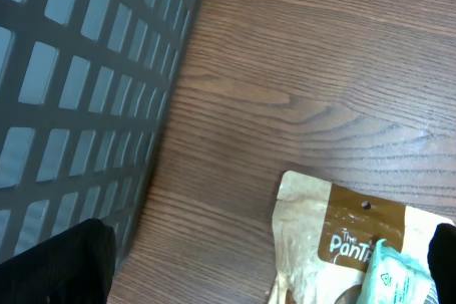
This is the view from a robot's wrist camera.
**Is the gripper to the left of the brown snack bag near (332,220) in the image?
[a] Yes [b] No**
[a] Yes

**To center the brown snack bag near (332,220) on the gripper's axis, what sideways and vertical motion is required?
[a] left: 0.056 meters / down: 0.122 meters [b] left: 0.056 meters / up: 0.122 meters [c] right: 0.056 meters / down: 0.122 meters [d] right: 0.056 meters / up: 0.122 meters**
[c] right: 0.056 meters / down: 0.122 meters

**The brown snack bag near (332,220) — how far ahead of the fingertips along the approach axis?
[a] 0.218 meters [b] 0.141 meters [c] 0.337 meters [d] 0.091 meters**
[b] 0.141 meters

